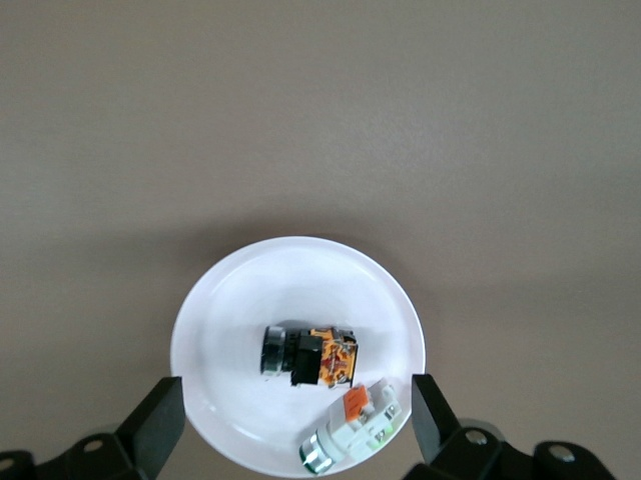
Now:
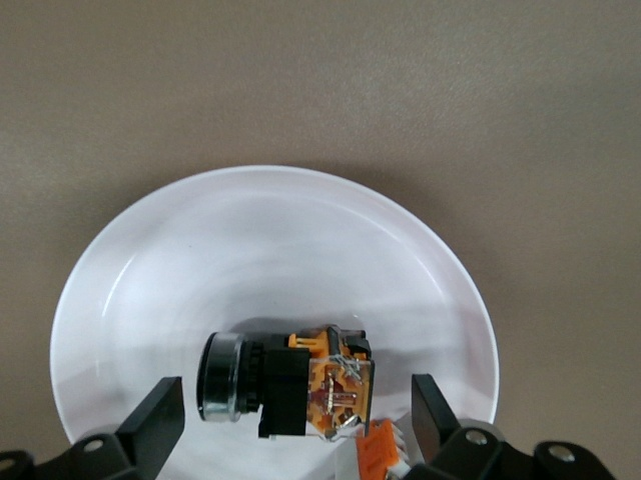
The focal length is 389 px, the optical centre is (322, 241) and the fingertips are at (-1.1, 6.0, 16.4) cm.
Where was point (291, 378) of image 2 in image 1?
[312, 352]
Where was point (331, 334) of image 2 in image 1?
[333, 331]
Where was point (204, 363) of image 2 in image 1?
[265, 341]
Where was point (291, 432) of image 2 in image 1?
[310, 382]
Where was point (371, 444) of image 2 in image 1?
[352, 398]
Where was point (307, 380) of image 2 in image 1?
[321, 353]
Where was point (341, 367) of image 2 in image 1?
[340, 346]
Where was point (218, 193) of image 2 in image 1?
[276, 249]
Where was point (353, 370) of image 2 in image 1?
[346, 348]
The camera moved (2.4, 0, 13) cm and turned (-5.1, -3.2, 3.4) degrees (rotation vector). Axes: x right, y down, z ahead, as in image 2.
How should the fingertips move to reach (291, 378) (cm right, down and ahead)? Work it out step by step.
Match in image 1: (312, 352)
Lens distortion: small
With the camera's turn undone = (312, 352) rotated by (5.1, 3.2, -3.4) degrees = (339, 315)
Shift in y = 315 - 378 = -63 px
Pixels from centre = 315 - 241 = 74 px
Depth = (focal length * move down - pixels from centre * move ahead) / shift = (389 * 0 - 74 * 13) / (-63) = (0 - 962) / (-63) = -962 / (-63) = 15.3 cm
Right of the camera = (x - centre x) * depth / focal length = (291 - 322) * 15.3 / 389 = -1.2 cm
Down from the camera = (y - centre y) * depth / focal length = (378 - 241) * 15.3 / 389 = 5.4 cm
Offset = (right, down, depth) - fingertips = (-1.2, 5.4, 15.3) - (-1.1, 6.0, 16.4) = (-0.1, -0.6, -1.1) cm
Between the fingers? yes
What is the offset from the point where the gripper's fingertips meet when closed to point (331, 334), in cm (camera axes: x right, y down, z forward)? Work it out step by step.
Match in image 1: (333, 331)
Lens distortion: small
With the camera's turn undone = (333, 331) rotated by (5.1, 3.2, -3.4) degrees = (359, 294)
Shift in y = 294 - 334 = -40 px
Pixels from centre = 294 - 241 = 53 px
Depth = (focal length * move down - pixels from centre * move ahead) / shift = (389 * 0 - 53 * 13) / (-40) = (0 - 689) / (-40) = -689 / (-40) = 17.2 cm
Right of the camera = (x - centre x) * depth / focal length = (331 - 322) * 17.2 / 389 = 0.4 cm
Down from the camera = (y - centre y) * depth / focal length = (334 - 241) * 17.2 / 389 = 4.1 cm
Offset = (right, down, depth) - fingertips = (0.4, 4.1, 17.2) - (-1.1, 6.0, 16.4) = (1.5, -1.9, 0.8) cm
Between the fingers? maybe
